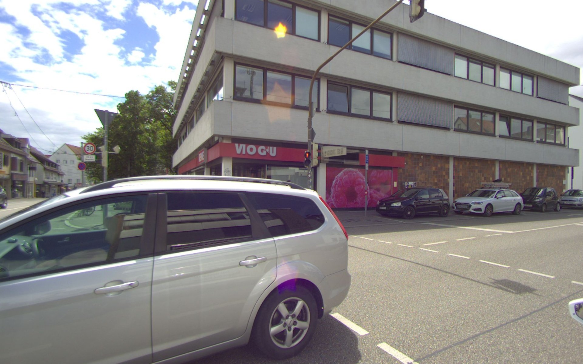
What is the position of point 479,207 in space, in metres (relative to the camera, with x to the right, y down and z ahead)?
(9.78, 1.20, 15.75)

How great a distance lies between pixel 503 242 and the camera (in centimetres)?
763

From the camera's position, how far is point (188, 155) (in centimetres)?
2650

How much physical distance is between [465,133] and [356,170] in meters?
9.35

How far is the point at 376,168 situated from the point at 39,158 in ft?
262

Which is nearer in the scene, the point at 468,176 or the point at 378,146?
the point at 378,146

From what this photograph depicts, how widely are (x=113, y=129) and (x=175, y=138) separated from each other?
7738mm

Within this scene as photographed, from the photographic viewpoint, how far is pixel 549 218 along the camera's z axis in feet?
45.5

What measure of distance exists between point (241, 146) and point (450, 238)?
31.1 feet

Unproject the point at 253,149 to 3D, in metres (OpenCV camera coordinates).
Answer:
(-1.95, -1.58, 14.34)

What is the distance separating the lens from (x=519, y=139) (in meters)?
24.9

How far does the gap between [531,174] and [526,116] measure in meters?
4.80

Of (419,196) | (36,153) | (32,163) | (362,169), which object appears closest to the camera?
(419,196)

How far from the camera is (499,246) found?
7.10 meters

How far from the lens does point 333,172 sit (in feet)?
55.5

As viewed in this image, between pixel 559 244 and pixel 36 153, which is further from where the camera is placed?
pixel 36 153

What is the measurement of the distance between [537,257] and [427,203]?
8783 mm

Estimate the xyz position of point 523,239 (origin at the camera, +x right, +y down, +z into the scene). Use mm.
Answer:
(6233, 1447, 8118)

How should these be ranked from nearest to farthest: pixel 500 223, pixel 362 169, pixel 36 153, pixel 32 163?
pixel 500 223 → pixel 362 169 → pixel 32 163 → pixel 36 153

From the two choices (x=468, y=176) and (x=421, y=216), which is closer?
(x=421, y=216)

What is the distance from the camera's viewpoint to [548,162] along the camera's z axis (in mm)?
26867

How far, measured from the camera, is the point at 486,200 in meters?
16.0

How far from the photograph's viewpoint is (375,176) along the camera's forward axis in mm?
18279
